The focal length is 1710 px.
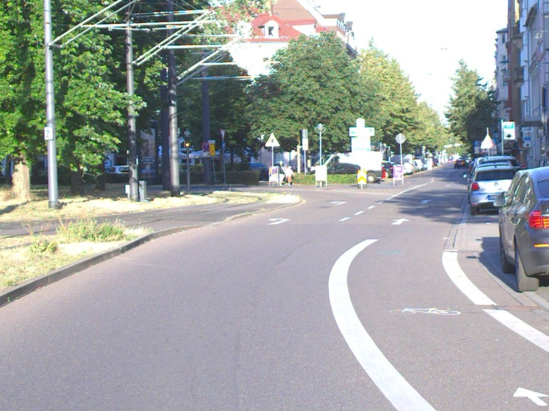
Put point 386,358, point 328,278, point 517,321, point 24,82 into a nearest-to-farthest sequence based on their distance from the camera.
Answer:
point 386,358 < point 517,321 < point 328,278 < point 24,82

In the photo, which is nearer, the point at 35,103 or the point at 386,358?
the point at 386,358

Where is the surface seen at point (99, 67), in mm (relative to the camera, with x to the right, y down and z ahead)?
(-5741, -4514, 56250)

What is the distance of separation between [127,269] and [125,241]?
4.86 metres

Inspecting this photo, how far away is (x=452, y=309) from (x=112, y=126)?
3911cm

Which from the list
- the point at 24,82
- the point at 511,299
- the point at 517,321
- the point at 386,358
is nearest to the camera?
the point at 386,358

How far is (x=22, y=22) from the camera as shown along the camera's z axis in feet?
182

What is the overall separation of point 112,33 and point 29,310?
39680 mm

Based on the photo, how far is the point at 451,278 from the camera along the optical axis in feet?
76.1

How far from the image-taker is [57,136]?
57.9 meters

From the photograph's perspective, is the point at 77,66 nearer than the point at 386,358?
No

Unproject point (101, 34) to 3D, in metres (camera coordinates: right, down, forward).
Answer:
(-5.69, -5.60, 56.43)

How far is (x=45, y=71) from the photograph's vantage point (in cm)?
5689

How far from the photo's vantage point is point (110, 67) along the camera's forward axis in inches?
2261

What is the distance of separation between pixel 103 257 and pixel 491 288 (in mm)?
6825

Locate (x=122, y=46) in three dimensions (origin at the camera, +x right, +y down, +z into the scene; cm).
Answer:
(-525, -547, 5927)

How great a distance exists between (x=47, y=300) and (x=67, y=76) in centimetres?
3449

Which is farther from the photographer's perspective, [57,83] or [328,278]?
[57,83]

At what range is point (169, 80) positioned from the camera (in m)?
67.2

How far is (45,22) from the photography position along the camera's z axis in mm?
56169

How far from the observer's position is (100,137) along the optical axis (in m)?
58.3

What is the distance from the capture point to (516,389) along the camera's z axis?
39.2 ft

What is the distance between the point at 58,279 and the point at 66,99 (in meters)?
31.4
